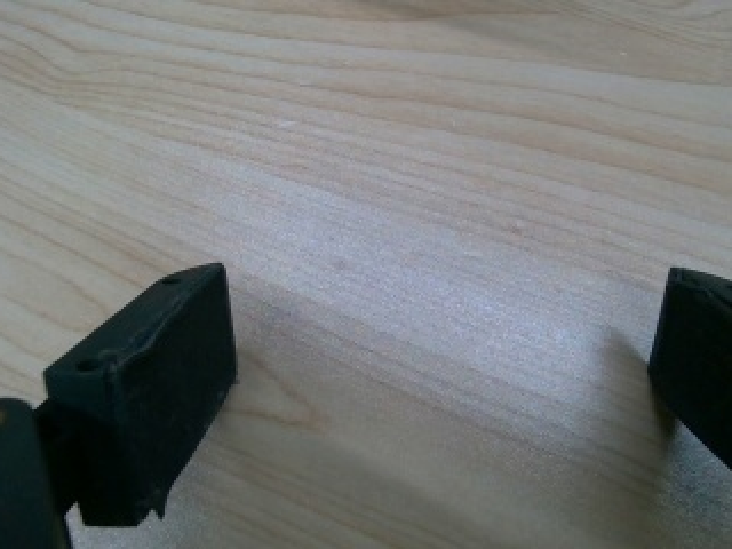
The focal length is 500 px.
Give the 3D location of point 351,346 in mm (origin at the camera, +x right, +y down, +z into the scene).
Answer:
(-3, 15, 102)

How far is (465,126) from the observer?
126mm

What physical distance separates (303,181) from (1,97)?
0.089 m

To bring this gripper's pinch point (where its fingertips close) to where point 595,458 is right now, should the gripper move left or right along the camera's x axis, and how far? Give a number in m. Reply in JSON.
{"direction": "right", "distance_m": 0.026}

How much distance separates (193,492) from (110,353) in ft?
0.132

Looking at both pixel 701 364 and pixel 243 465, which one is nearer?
pixel 701 364

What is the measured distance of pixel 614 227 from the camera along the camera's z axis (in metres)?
0.111

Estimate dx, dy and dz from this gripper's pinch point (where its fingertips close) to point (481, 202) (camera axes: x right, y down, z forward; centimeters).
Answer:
(1.1, -2.3, 0.4)

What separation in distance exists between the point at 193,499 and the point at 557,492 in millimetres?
65

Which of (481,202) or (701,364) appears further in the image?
(481,202)

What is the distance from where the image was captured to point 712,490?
0.280 feet

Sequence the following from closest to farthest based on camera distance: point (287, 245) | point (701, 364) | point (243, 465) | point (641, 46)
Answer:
point (701, 364) → point (243, 465) → point (287, 245) → point (641, 46)

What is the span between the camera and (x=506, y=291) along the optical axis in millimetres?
105

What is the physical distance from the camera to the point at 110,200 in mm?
122

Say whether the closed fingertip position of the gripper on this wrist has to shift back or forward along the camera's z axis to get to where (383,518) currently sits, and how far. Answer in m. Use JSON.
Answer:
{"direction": "back", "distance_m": 0.024}

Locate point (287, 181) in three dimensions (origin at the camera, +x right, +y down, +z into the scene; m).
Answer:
(-0.019, -0.022, 0.122)

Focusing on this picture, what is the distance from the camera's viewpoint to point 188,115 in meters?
0.133

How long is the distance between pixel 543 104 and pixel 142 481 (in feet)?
0.398

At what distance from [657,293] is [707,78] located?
0.071m

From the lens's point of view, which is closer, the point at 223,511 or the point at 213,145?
the point at 223,511

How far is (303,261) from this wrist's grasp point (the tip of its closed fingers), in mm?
32

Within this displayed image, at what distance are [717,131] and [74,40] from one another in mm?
180

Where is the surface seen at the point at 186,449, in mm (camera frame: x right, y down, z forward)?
(-27, 26, 77)

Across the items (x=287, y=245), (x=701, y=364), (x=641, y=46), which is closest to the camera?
(x=701, y=364)

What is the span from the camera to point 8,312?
111mm

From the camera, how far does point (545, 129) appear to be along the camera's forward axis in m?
0.125

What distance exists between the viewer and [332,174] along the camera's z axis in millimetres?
122
